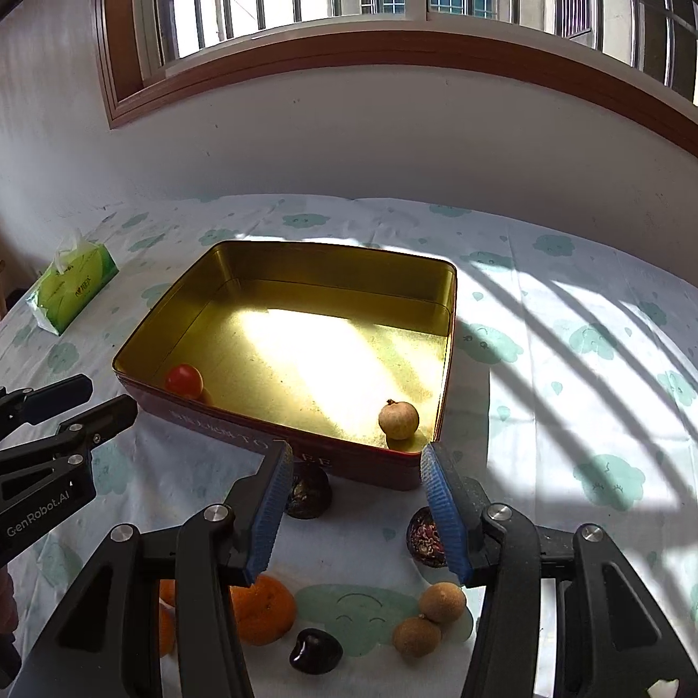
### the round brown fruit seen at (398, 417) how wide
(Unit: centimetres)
2.6 centimetres

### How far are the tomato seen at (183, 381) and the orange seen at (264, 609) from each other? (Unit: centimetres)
16.5 centimetres

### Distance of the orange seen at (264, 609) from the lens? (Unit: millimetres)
121 millimetres

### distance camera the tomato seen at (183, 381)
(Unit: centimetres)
21.8 centimetres

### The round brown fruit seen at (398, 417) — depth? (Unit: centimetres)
19.7 centimetres

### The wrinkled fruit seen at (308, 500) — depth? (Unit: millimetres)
169 millimetres

